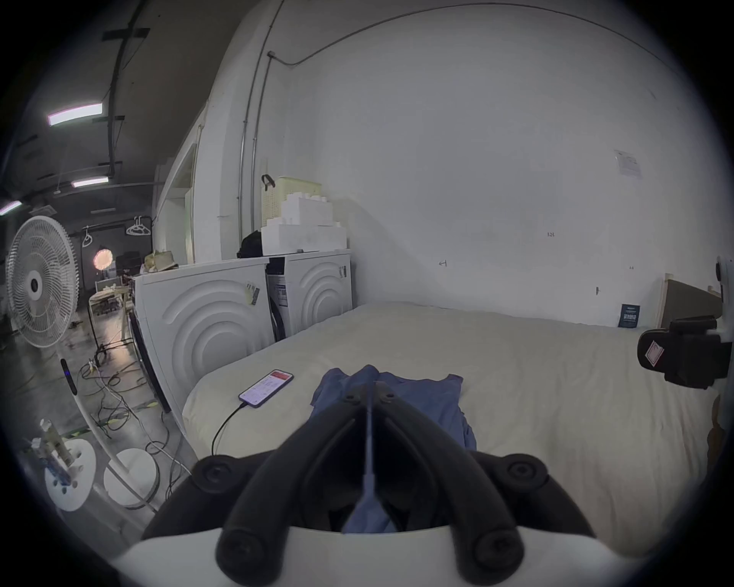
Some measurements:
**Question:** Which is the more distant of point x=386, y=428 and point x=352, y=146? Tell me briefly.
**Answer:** My answer is point x=352, y=146.

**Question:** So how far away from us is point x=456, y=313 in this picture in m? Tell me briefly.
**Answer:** About 1.07 meters.

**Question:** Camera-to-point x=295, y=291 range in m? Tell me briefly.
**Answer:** Point x=295, y=291 sits about 1.03 meters away.

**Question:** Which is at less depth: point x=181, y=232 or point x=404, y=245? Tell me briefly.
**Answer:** That's point x=404, y=245.

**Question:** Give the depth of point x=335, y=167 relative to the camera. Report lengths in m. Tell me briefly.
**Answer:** Close to 1.50 meters.

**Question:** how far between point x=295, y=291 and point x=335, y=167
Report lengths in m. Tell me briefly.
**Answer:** ~1.08 meters

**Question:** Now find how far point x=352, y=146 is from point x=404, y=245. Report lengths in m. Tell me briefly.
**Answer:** 0.87 meters

